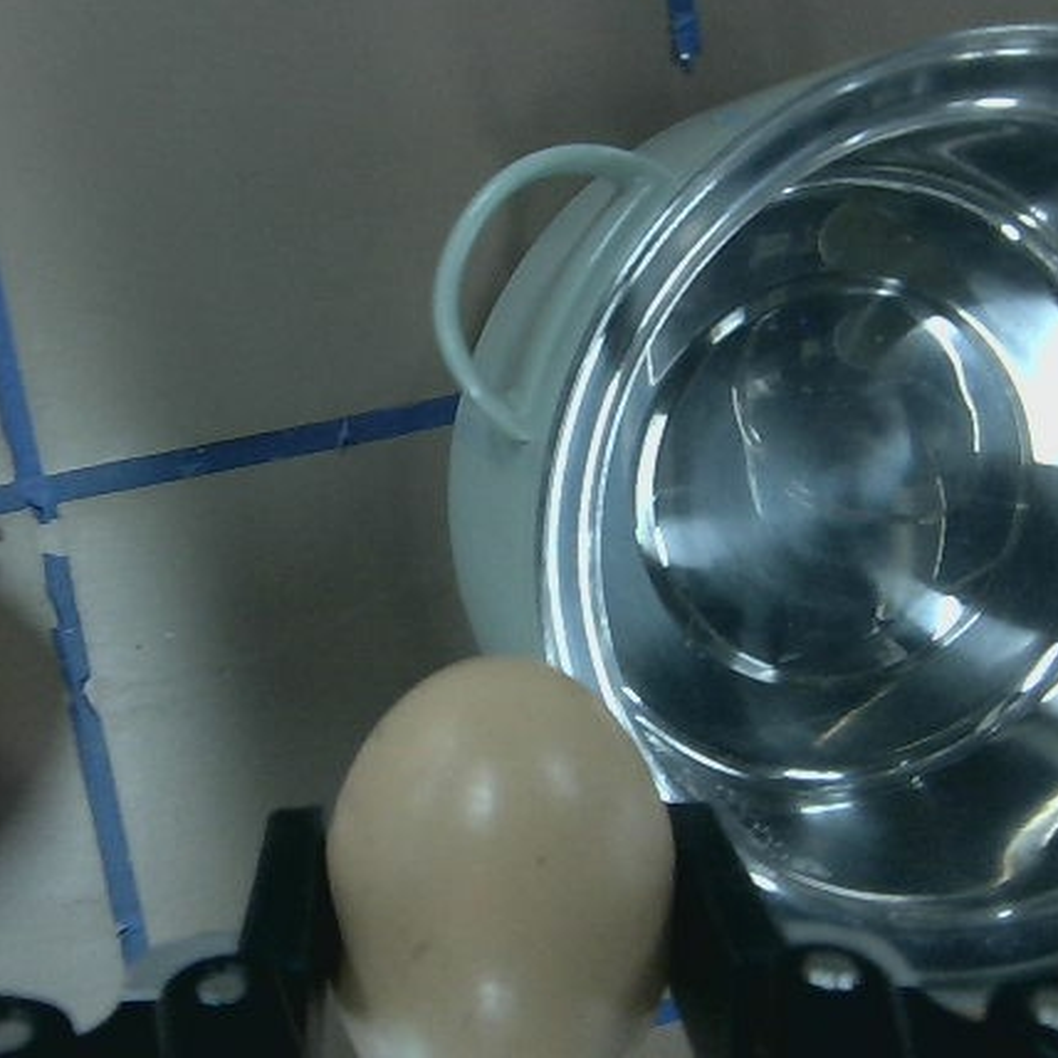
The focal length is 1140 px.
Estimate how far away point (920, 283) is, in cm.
34.5
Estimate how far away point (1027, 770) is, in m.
0.339
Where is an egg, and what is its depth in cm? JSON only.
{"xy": [500, 841], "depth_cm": 13.8}
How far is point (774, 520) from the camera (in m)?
0.365
